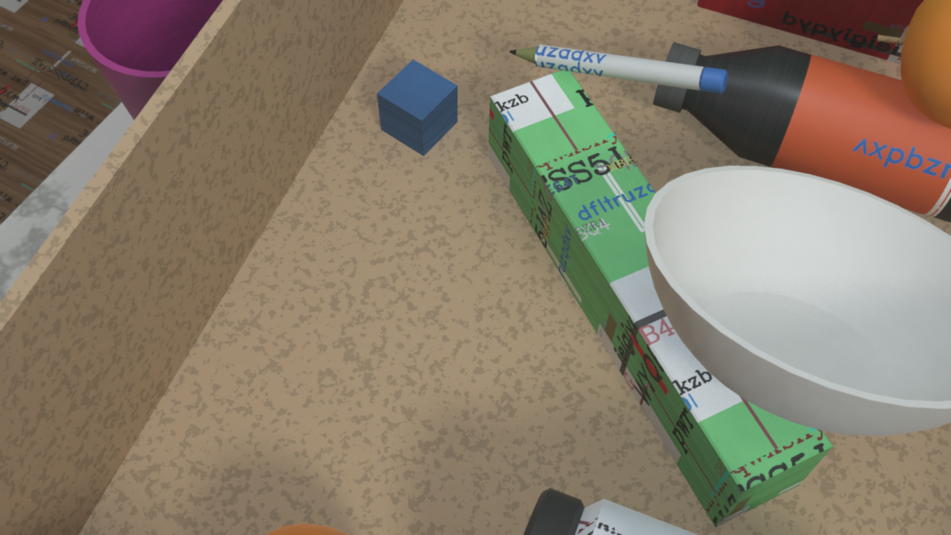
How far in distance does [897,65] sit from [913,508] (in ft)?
0.764

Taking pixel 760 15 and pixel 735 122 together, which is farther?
pixel 760 15

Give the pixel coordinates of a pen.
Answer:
(626,67)

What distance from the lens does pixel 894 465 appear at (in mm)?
397

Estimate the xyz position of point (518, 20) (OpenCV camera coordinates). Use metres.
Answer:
(0.023, -0.128, 0.520)

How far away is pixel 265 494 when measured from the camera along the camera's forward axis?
388mm

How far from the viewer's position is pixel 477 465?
39.5 cm

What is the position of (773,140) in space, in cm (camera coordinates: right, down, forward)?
(13.0, -5.5, 43.8)

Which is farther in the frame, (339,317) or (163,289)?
(339,317)

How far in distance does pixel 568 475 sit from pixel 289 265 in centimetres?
15.2

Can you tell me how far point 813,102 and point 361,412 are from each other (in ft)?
0.761

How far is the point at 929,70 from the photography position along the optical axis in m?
0.385

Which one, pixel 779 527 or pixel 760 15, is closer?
pixel 779 527

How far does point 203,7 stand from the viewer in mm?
442

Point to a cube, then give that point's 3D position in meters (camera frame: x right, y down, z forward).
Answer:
(417, 107), at (-0.026, -0.073, 0.455)

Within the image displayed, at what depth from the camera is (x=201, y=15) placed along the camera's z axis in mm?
446

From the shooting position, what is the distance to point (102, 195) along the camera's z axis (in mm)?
320

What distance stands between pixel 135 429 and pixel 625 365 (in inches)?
7.76

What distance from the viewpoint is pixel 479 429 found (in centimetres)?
40.3
